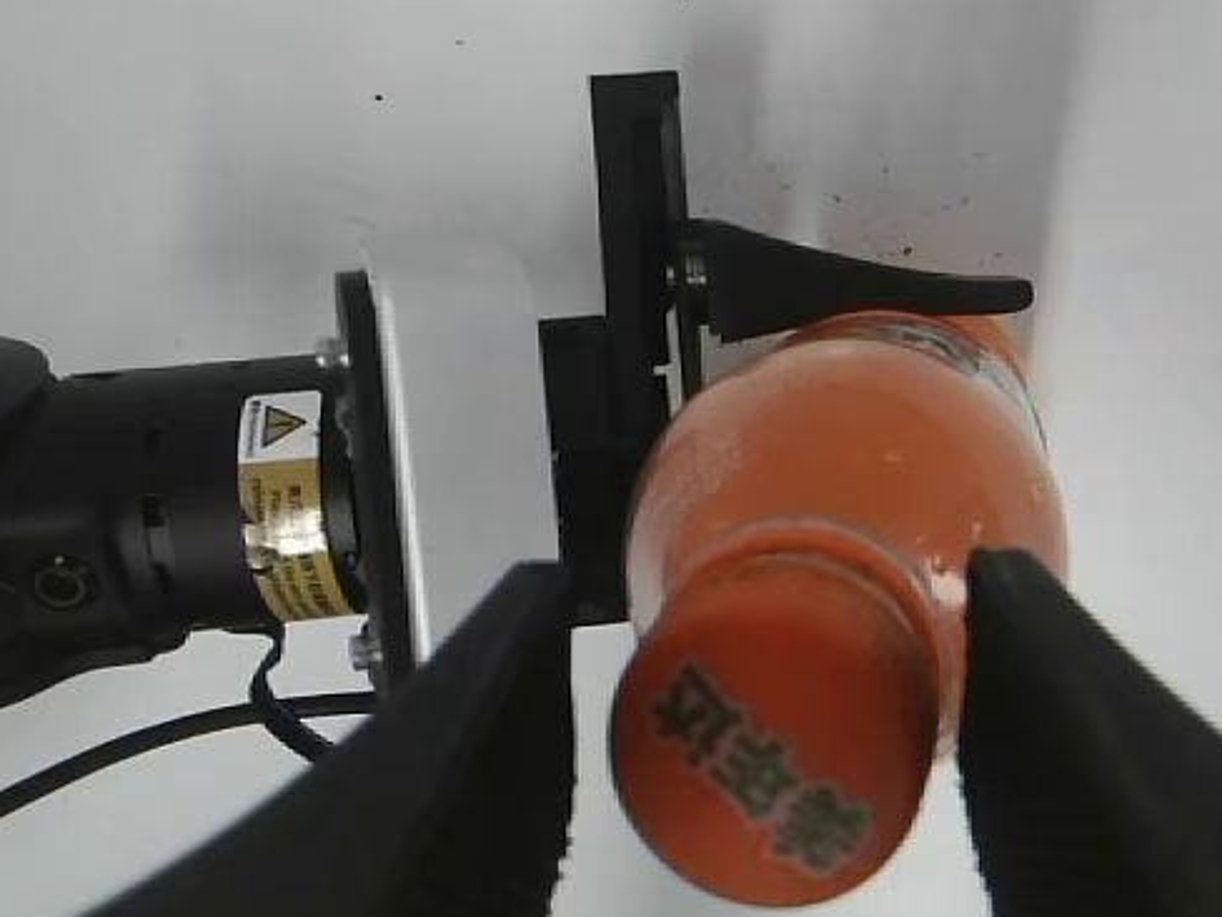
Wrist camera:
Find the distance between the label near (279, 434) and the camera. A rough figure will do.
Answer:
225 mm.
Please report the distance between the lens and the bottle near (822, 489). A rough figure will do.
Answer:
Close to 130 mm.
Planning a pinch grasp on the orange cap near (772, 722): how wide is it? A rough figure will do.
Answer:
It's about 26 mm across.
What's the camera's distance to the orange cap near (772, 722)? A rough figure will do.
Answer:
It's about 98 mm away.
